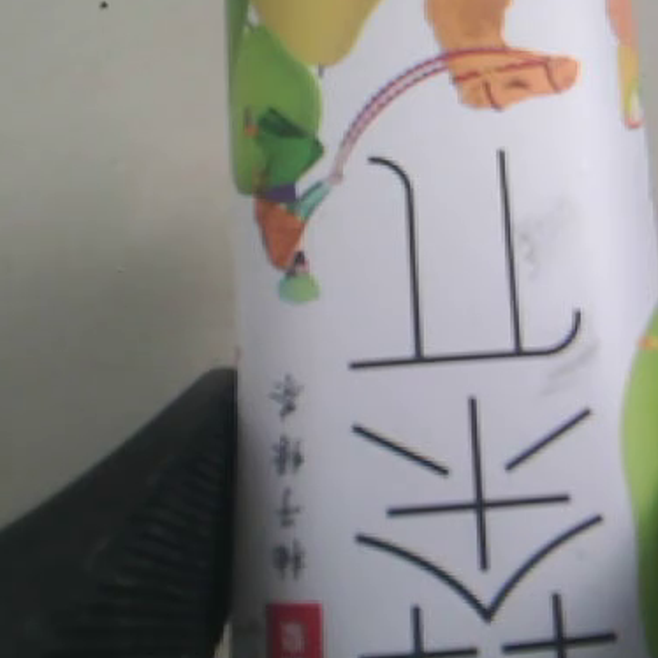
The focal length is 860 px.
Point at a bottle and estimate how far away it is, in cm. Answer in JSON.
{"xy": [460, 477], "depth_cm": 9.6}
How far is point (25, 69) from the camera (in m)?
0.225
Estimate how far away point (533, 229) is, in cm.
10.4
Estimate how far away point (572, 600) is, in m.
0.094
